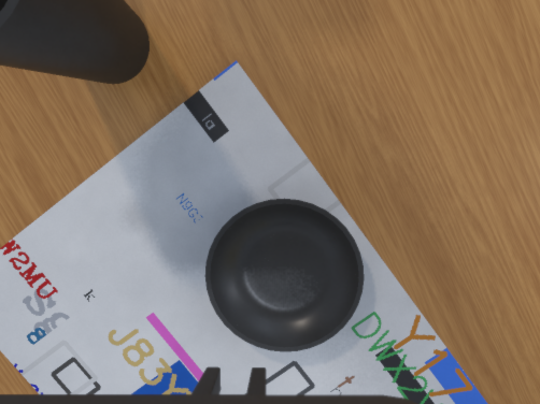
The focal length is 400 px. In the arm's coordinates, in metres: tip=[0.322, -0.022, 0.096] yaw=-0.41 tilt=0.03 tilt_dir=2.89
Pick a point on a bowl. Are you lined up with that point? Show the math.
Bowl: at (284, 275)
Going straight down, the gripper lands at: (269, 279)
Offset right in the image ≈ 0.010 m
Offset up in the image ≈ 0.003 m
Image right, in the arm's axes = (cos(yaw), sin(yaw)) = (cos(-0.41), sin(-0.41)) = (0.917, -0.399)
Image up, in the arm's axes = (-sin(yaw), cos(yaw)) = (0.399, 0.917)
Move = offset right × image right + offset up × image up = 0.010 × (0.917, -0.399) + 0.003 × (0.399, 0.917) = (0.010, -0.001) m
Goal = tip + move = (0.322, -0.022) + (0.010, -0.001) = (0.332, -0.023) m
Length of the move = √(0.010² + (-0.001)²) = 0.010 m
Lined up (within 0.02 m)? 0.010 < 0.02, so yes
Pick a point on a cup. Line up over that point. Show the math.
Cup: at (47, 17)
Going straight down, the gripper lands at: (269, 279)
Offset right in the image ≈ -0.068 m
Offset up in the image ≈ 0.123 m
Image right, in the arm's axes = (cos(yaw), sin(yaw)) = (cos(-0.41), sin(-0.41)) = (0.917, -0.399)
Image up, in the arm's axes = (-sin(yaw), cos(yaw)) = (0.399, 0.917)
Move = offset right × image right + offset up × image up = -0.068 × (0.917, -0.399) + 0.123 × (0.399, 0.917) = (-0.013, 0.140) m
Goal = tip + move = (0.322, -0.022) + (-0.013, 0.140) = (0.309, 0.118) m
Length of the move = √((-0.013)² + 0.140²) = 0.141 m
Lined up before the move (within 0.02 m)? 0.141 ≥ 0.02, so no
